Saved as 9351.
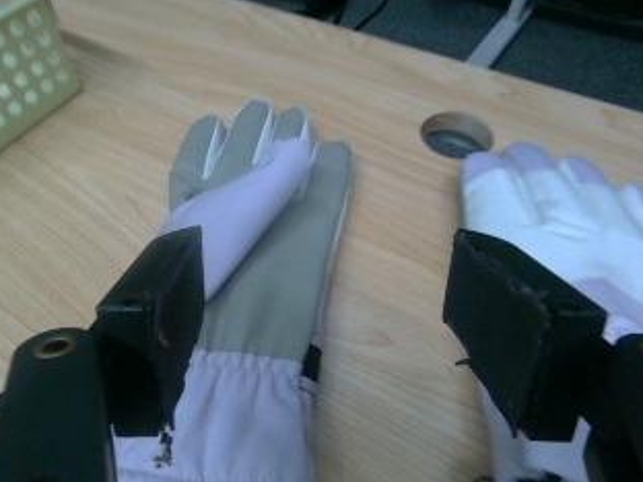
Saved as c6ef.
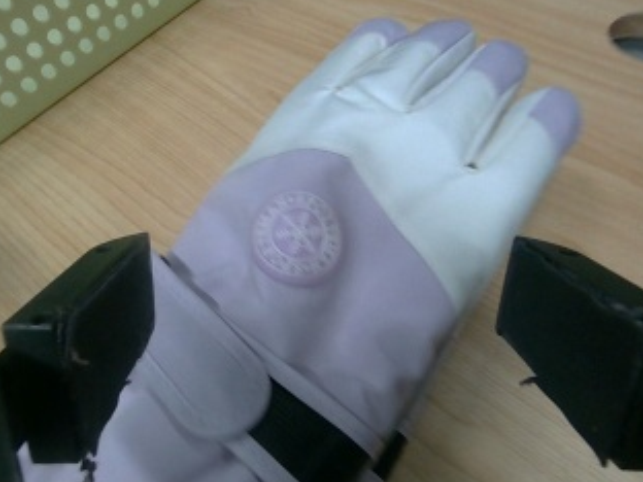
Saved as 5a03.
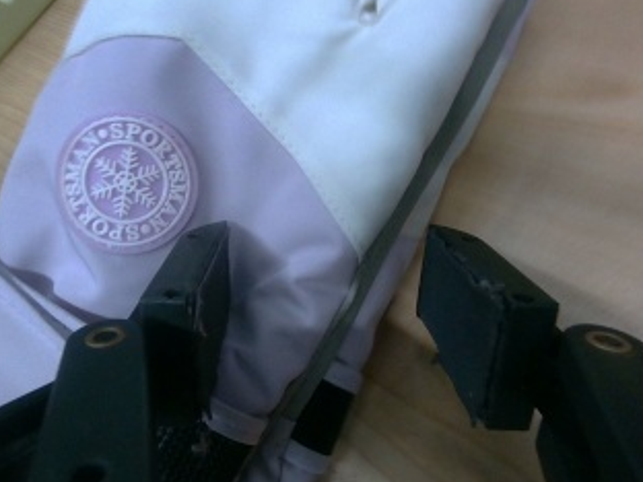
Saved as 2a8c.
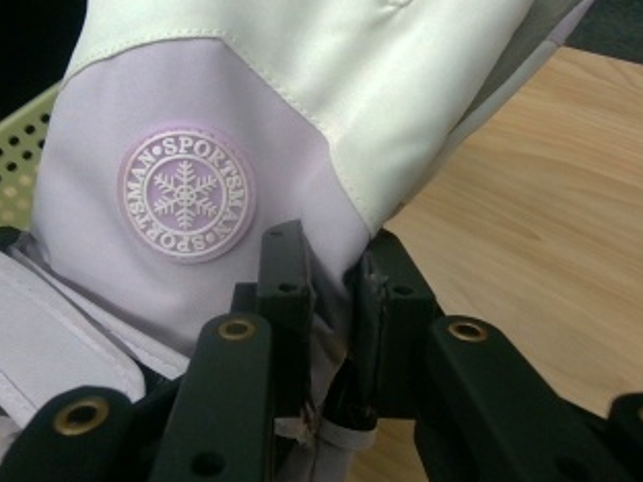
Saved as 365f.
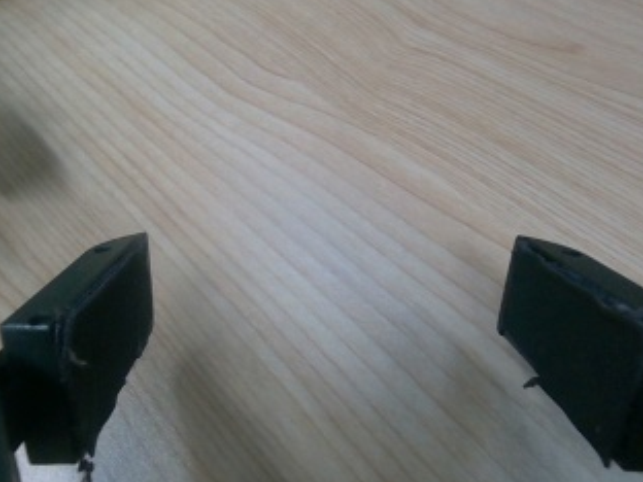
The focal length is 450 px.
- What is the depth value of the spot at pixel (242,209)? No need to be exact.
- 14 centimeters.
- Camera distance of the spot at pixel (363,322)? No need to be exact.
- 12 centimeters.
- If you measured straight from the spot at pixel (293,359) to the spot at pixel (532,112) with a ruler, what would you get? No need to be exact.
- 12 centimeters.
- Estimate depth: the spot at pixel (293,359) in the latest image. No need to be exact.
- 11 centimeters.
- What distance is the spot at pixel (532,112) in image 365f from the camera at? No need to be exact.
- 16 centimeters.
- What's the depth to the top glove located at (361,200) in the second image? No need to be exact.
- 15 centimeters.
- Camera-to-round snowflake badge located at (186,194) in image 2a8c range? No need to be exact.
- 9 centimeters.
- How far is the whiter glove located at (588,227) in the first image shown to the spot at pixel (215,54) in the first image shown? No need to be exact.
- 31 centimeters.
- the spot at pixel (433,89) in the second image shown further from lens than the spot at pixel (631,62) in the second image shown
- No.
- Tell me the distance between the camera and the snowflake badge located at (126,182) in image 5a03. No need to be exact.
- 9 centimeters.
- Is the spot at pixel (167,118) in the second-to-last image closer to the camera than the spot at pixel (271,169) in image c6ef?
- Yes.
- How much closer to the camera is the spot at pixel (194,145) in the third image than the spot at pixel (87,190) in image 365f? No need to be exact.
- 4 centimeters.
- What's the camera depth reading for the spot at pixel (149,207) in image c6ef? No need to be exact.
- 23 centimeters.
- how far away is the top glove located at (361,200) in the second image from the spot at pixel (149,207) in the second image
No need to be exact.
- 14 centimeters.
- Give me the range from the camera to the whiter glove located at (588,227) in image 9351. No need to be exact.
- 23 centimeters.
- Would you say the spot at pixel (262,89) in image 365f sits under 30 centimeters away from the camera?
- Yes.
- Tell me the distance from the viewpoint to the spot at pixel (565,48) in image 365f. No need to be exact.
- 19 centimeters.
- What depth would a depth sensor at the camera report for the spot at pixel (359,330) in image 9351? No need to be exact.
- 24 centimeters.
